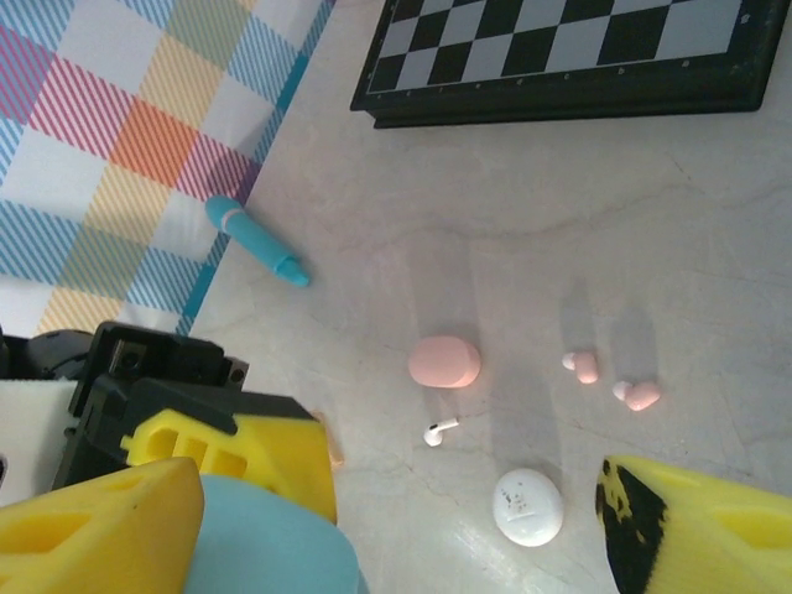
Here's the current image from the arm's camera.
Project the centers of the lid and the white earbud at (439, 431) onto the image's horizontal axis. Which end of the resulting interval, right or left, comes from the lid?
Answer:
left
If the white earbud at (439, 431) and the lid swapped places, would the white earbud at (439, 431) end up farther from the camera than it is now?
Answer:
no
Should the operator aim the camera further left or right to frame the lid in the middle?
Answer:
left
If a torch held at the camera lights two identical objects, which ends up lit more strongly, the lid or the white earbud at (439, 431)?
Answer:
the lid
